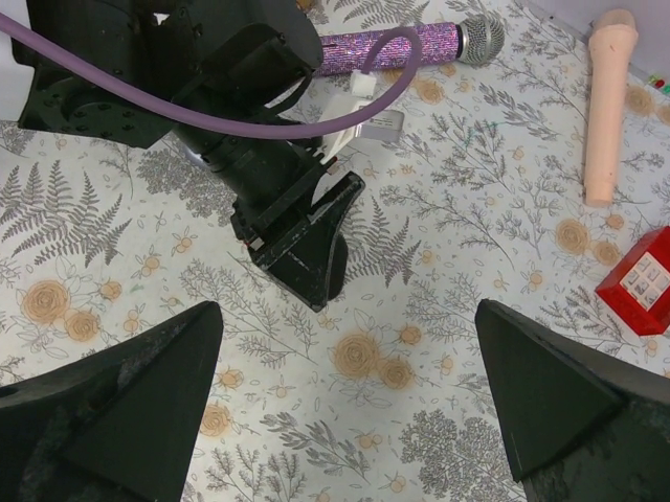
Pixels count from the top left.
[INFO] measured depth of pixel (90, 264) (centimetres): 43.2
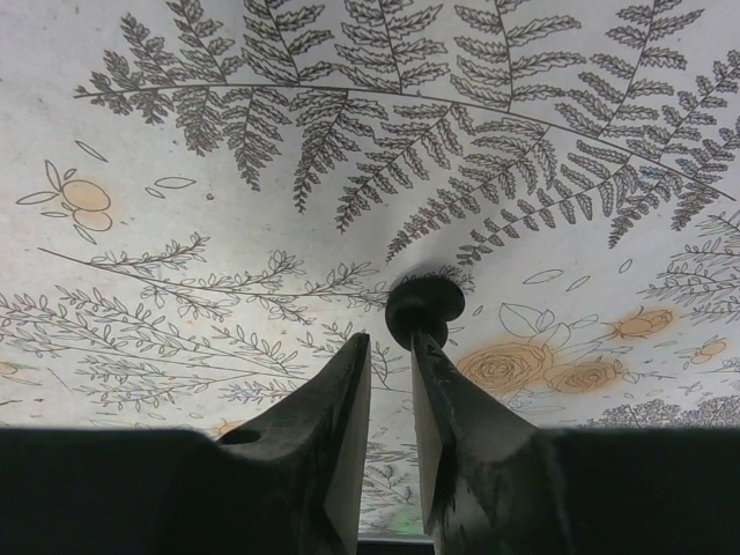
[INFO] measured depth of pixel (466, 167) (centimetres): 12.2
